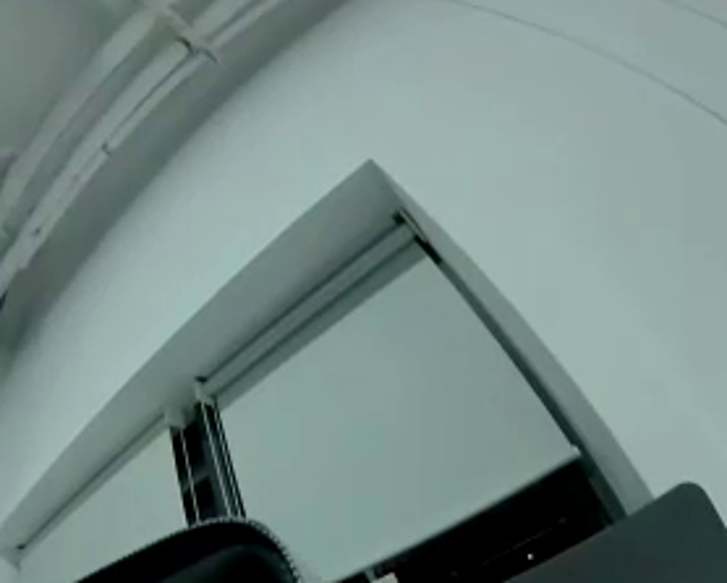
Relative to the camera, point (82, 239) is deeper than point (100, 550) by 89.2 cm.
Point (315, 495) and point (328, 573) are 16.4 cm apart.
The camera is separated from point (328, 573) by 62.6 cm.
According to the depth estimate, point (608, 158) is 61.2 cm from the camera.
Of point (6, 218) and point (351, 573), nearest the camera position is point (351, 573).
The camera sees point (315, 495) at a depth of 72.9 cm.
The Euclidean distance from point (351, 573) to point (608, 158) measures 84.8 cm.
